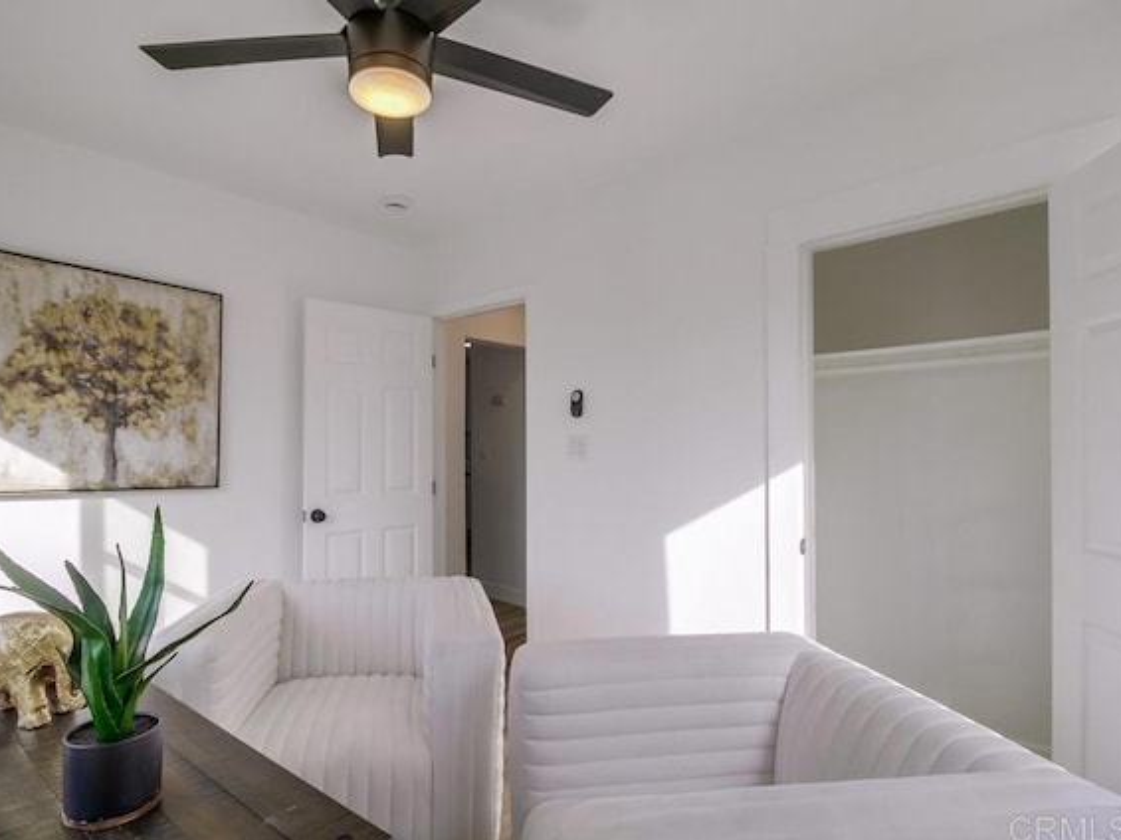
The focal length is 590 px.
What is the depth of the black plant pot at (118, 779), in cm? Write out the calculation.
Endpoints: (90, 720), (90, 831)
Actual size ≈ 15.6 cm
Size in the image = 831 − 720 = 111 px
Distance = focal length × actual size ÷ size in the image = 590 × 15.6 ÷ 111 = 82.9 cm
